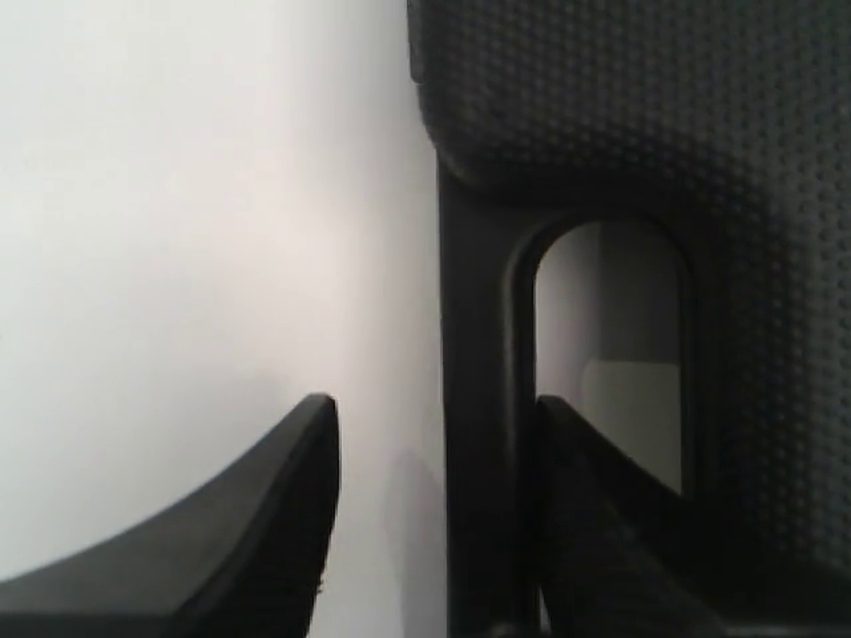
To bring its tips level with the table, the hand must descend 25 millimetres.
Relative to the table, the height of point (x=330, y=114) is 0 millimetres.
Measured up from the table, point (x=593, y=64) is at 46 millimetres.
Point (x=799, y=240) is 45 millimetres above the table.
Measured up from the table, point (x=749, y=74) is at 45 millimetres.
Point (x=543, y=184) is 43 millimetres above the table.
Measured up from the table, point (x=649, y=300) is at 0 millimetres.
